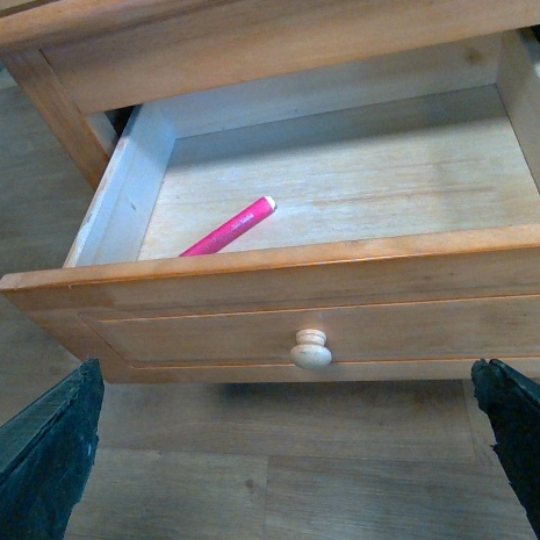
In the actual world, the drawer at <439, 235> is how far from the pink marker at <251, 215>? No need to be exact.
204 mm

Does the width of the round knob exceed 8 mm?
Yep

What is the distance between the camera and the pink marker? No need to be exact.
397 mm

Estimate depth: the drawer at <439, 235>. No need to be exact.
215 mm

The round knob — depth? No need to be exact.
267 mm

